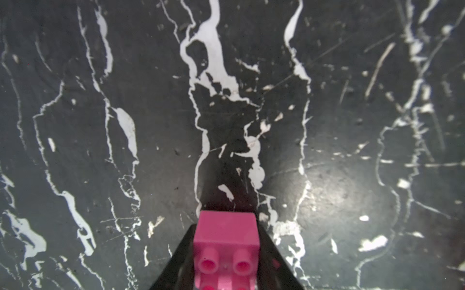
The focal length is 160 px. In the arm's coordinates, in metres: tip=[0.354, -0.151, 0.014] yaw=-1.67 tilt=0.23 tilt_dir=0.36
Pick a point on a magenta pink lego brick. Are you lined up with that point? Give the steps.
Magenta pink lego brick: pixel (226, 241)
Where the gripper would land: (227, 233)
Gap right in the picture: about 0.001 m
Gap up in the picture: about 0.011 m (measured in the arm's xy plane; from this camera angle, the point appears below the landing spot)
Picture right, in the arm's axes = (cos(yaw), sin(yaw)) = (cos(-1.67), sin(-1.67)) = (-0.099, -0.995)
Picture up, in the arm's axes = (-sin(yaw), cos(yaw)) = (0.995, -0.099)
Move = gap right * picture right + gap up * picture up = 0.001 * (-0.099, -0.995) + 0.011 * (0.995, -0.099) = (0.011, -0.002) m
Target = tip + move = (0.354, -0.151) + (0.011, -0.002) = (0.365, -0.153) m
Length of the move = sqrt(0.011^2 + (-0.002)^2) = 0.011 m
Lined up (within 0.02 m)? 0.011 < 0.02, so yes
